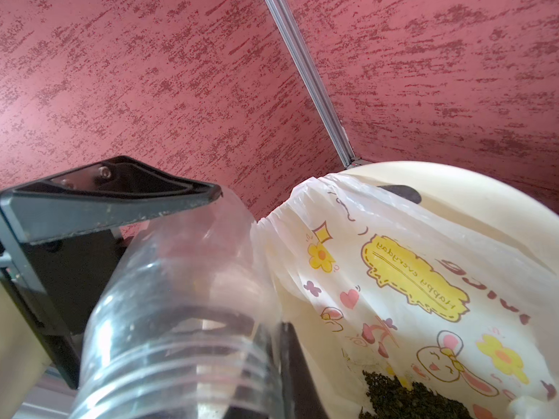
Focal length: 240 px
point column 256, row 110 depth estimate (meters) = 0.656
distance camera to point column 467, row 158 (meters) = 0.476
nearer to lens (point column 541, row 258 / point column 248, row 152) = point column 541, row 258
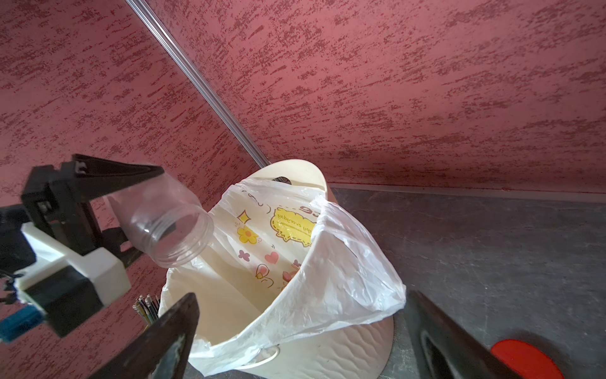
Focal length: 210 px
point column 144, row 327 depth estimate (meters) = 0.675
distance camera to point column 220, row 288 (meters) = 0.338
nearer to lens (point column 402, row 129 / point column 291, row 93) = point column 402, row 129
